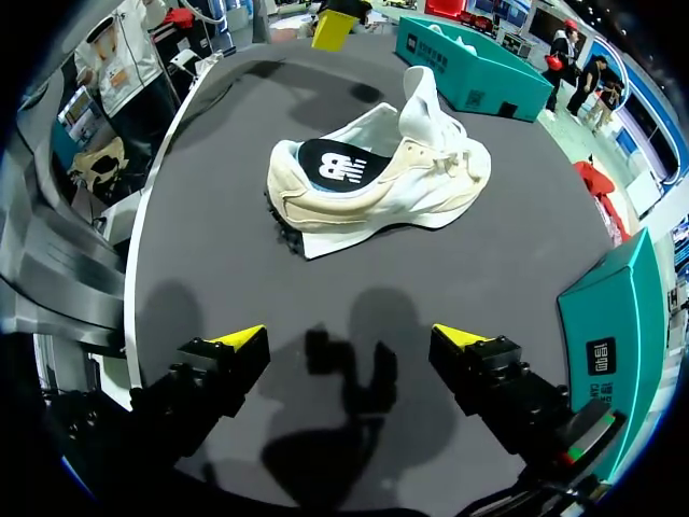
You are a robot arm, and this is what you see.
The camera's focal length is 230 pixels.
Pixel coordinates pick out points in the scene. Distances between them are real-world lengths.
### how far away is the spot at pixel x=426, y=208 from the spot at pixel x=514, y=260
Round it.
Estimated: 15 centimetres.

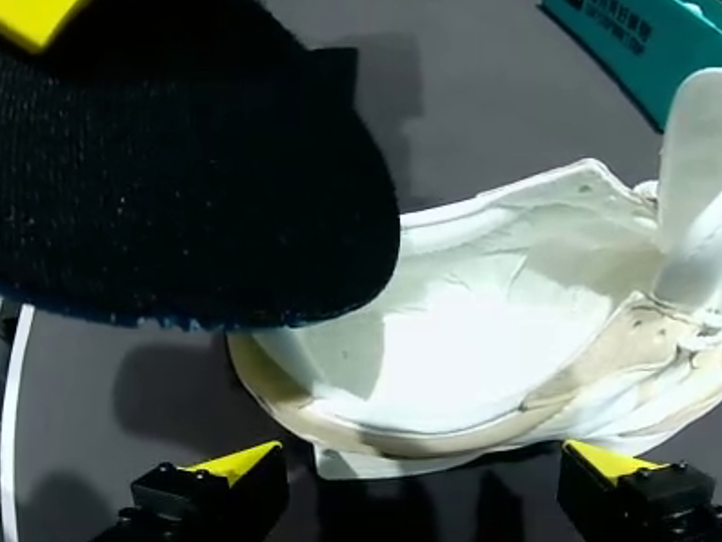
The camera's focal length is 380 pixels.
### how far away is the spot at pixel x=655, y=102 from the spot at pixel x=344, y=468
Round it.
Estimated: 44 centimetres.

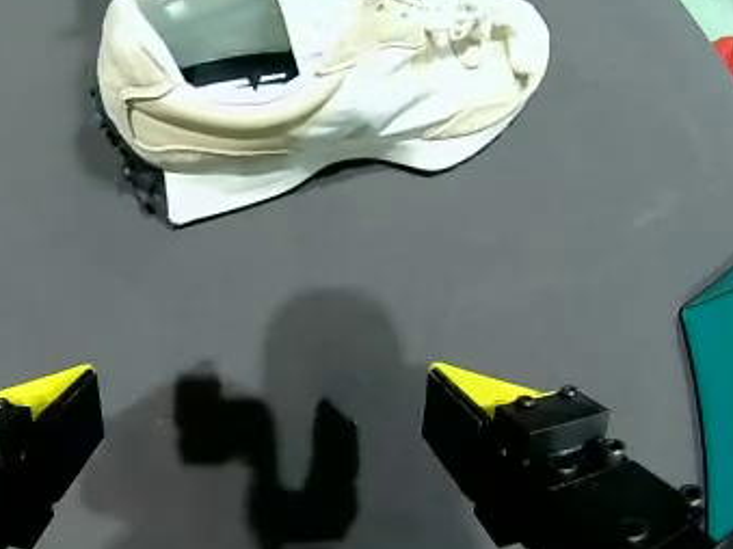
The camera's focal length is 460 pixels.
### how far away is the spot at pixel x=543, y=320 from the spot at pixel x=212, y=143
Round it.
Estimated: 21 centimetres.

